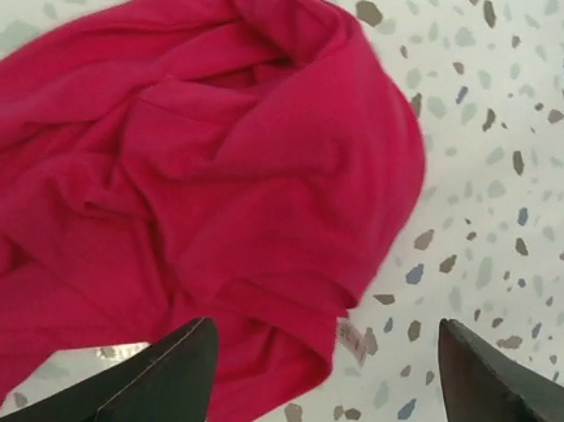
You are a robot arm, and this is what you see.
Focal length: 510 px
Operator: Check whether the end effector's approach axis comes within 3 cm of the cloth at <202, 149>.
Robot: No
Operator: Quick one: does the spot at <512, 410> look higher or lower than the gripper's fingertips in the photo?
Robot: In the photo, the spot at <512, 410> appears lower than the gripper's fingertips.
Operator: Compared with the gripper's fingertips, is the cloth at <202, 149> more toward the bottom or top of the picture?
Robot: The cloth at <202, 149> is closer to the top edge than the gripper's fingertips.
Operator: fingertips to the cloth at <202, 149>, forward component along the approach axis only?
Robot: The cloth at <202, 149>: 11.7 cm.
